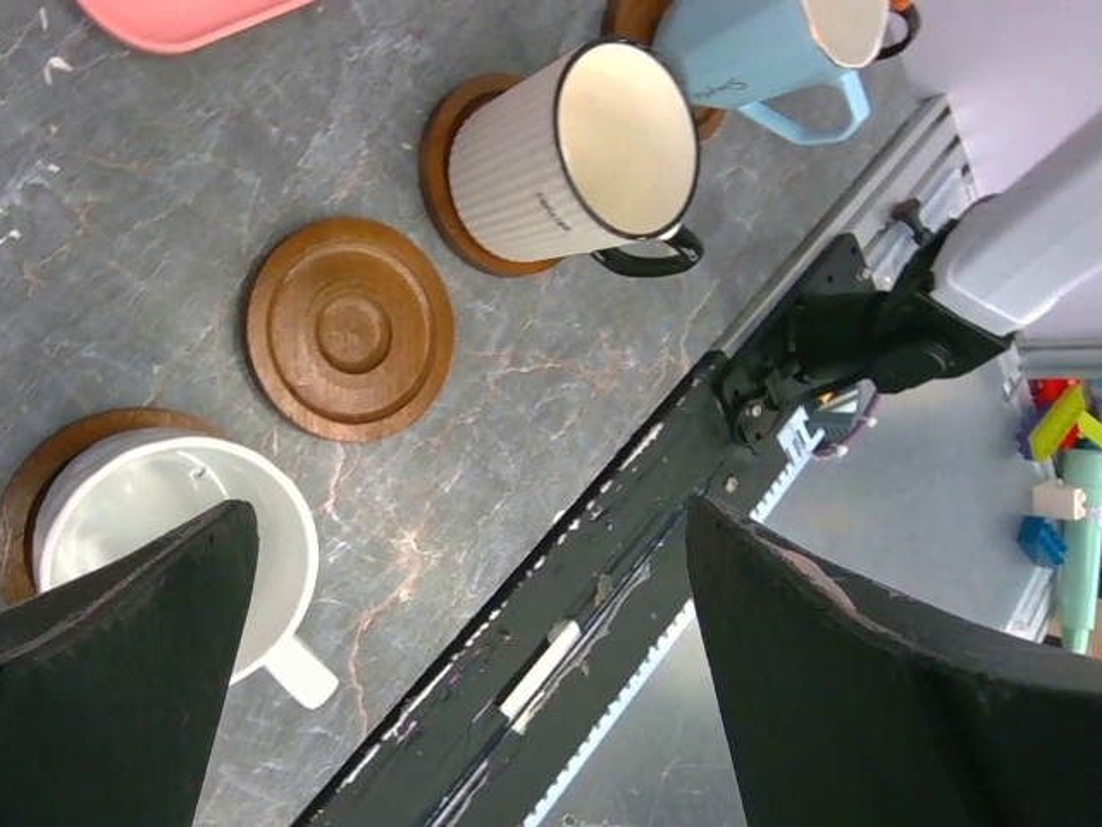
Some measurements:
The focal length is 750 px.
length of the ribbed cream-white mug near 603,138: 5 inches
the ribbed cream-white mug near 603,138 est. width: 3 inches
est. distance the ribbed cream-white mug near 603,138 to the light blue mug near 751,50: 5 inches
